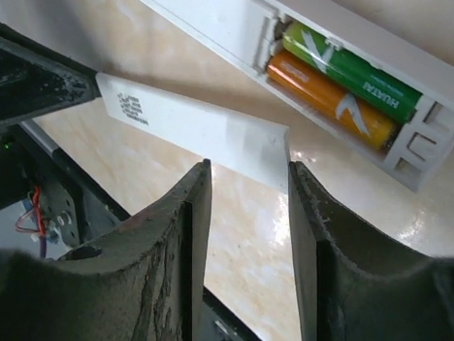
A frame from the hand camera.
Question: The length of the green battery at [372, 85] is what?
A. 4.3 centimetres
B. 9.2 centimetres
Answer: A

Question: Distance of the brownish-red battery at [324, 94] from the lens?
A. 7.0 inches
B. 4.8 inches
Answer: B

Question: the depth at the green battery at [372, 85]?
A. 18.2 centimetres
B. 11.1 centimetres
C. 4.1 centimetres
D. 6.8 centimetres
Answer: B

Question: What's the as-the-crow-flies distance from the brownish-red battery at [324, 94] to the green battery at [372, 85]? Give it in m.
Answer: 0.016 metres

